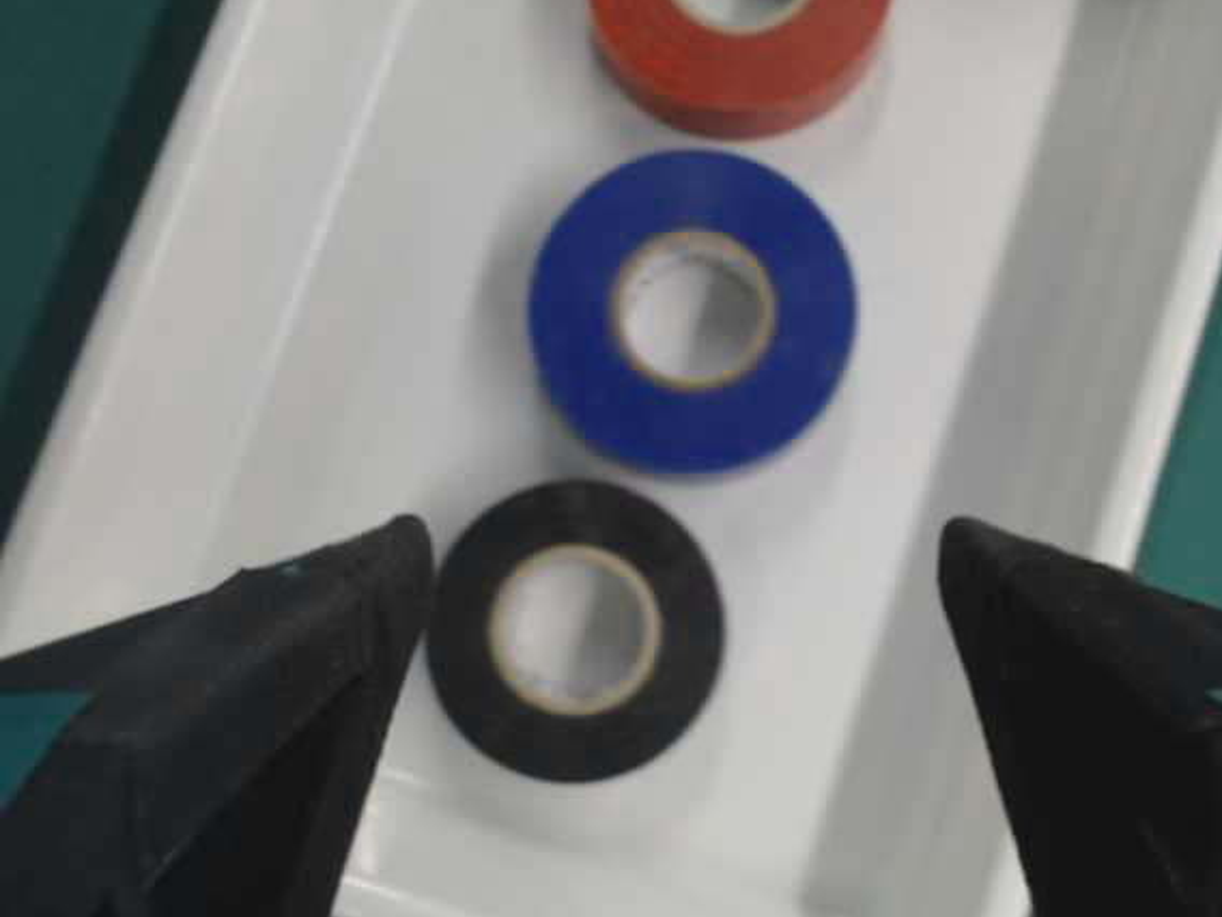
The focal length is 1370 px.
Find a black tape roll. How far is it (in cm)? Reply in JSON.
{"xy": [551, 745], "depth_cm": 29.8}
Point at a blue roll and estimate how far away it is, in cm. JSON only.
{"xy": [657, 422], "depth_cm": 31.0}
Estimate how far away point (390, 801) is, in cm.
31.4
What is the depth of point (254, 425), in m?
0.333
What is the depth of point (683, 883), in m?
0.315
